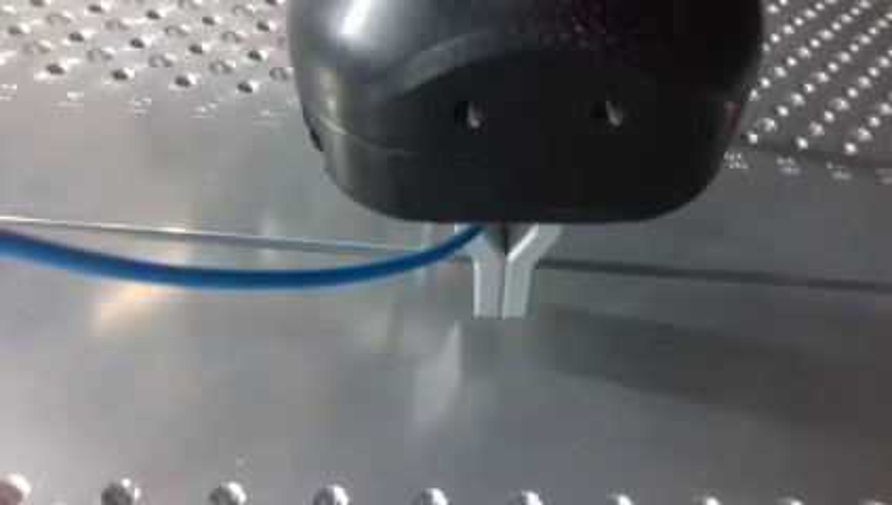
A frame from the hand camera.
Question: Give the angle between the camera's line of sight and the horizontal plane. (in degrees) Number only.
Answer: 47

